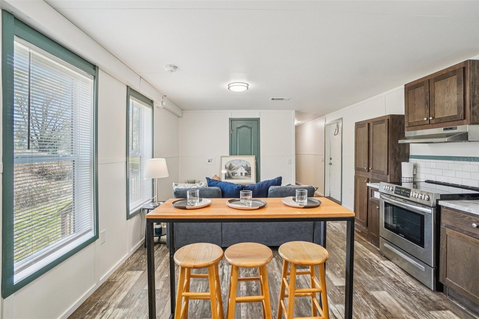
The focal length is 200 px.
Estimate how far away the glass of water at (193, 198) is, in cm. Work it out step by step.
Edges: (192, 189), (192, 206)
True size ≈ 11.6 cm
Size in the image = 206 - 189 = 17 px
Depth = focal length × true size / size in the image = 200 × 11.6 / 17 = 136.5 cm
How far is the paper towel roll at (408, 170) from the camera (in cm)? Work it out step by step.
Edges: (407, 162), (407, 177)
True size ≈ 21.7 cm
Size in the image = 177 - 162 = 15 px
Depth = focal length × true size / size in the image = 200 × 21.7 / 15 = 289.3 cm
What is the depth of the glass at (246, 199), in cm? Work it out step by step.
Edges: (246, 190), (246, 206)
True size ≈ 11.1 cm
Size in the image = 206 - 190 = 16 px
Depth = focal length × true size / size in the image = 200 × 11.1 / 16 = 138.8 cm
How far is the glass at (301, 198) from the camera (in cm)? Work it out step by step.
Edges: (301, 188), (301, 206)
True size ≈ 11.9 cm
Size in the image = 206 - 188 = 18 px
Depth = focal length × true size / size in the image = 200 × 11.9 / 18 = 132.2 cm
